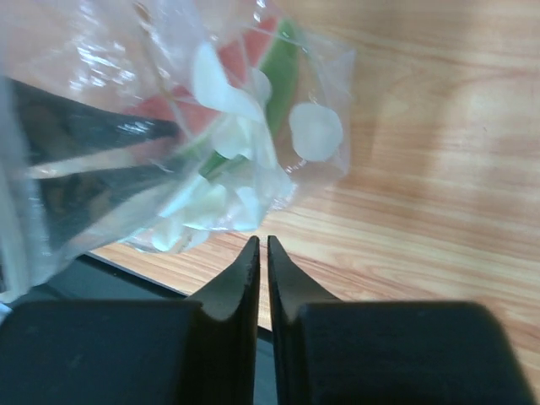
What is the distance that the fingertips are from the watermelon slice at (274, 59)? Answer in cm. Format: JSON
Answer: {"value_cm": 9.1}
